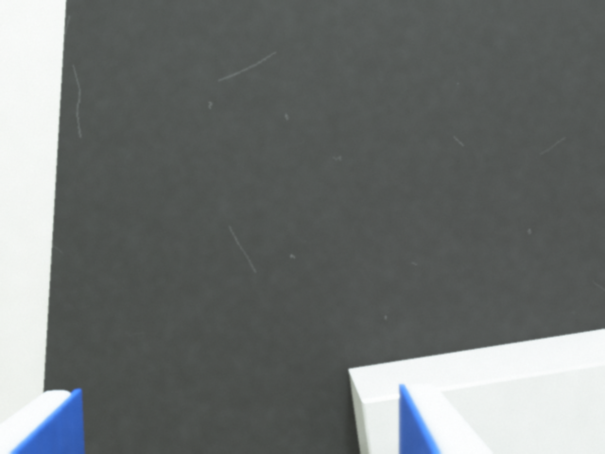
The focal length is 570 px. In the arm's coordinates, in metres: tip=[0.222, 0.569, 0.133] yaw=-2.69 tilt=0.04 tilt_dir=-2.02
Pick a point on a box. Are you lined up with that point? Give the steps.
Box: at (498, 395)
Spot straight below the gripper: (256, 323)
Error right in the image: about 0.082 m
Error up in the image: about -0.017 m
Image right, in the arm's axes = (cos(yaw), sin(yaw)) = (cos(-2.69), sin(-2.69)) = (-0.900, -0.436)
Image up, in the arm's axes = (-sin(yaw), cos(yaw)) = (0.436, -0.900)
Move = error right * image right + error up * image up = 0.082 * (-0.900, -0.436) + (-0.017) * (0.436, -0.900) = (-0.081, -0.020) m
New position = tip + move = (0.222, 0.569) + (-0.081, -0.020) = (0.141, 0.549) m
Length of the move = sqrt((-0.081)^2 + (-0.020)^2) = 0.083 m
Lined up (within 0.02 m)? 0.083 >= 0.02, so no
